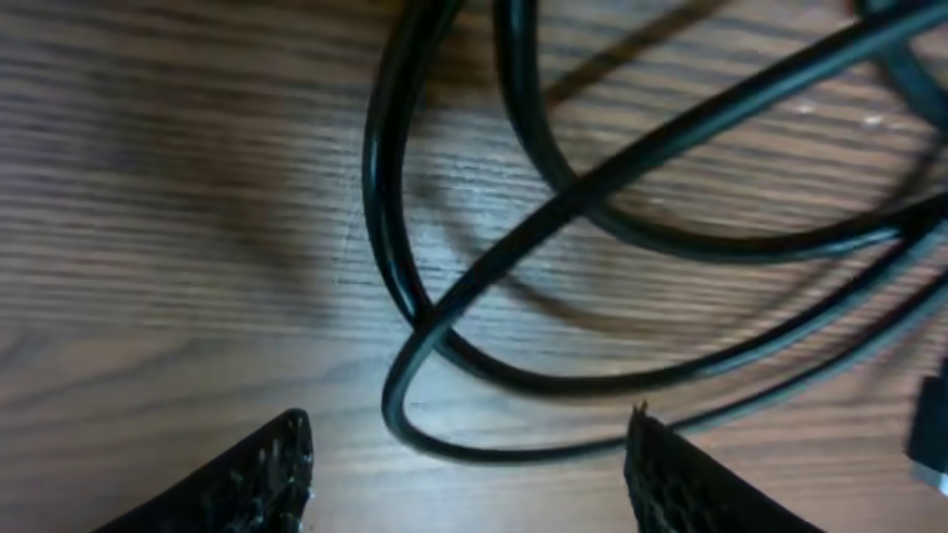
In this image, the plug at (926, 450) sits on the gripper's right.
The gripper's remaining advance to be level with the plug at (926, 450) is 18mm.
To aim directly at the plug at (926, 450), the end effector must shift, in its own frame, down.
